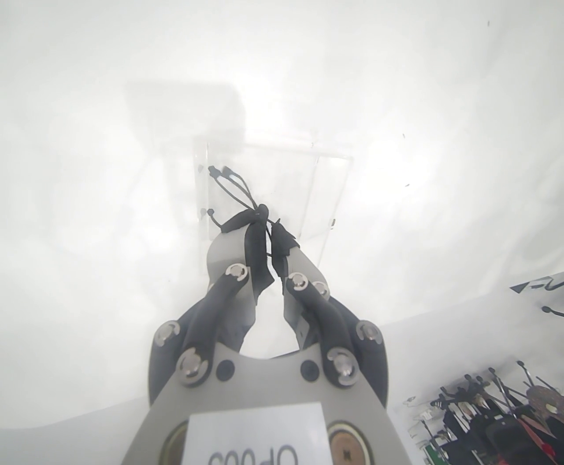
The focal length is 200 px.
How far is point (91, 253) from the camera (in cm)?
16.4
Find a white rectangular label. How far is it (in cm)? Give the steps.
Location: (257, 433)
Opposite edges: (186, 433), (326, 433)
Span in the image = 326 - 186 = 140 px
Actual span ≈ 3.4 cm
Distance from the camera = focal length × actual span / span in the image = 200 × 3.4 / 140 = 4.9 cm
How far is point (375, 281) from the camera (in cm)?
24.5
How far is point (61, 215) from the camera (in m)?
0.14
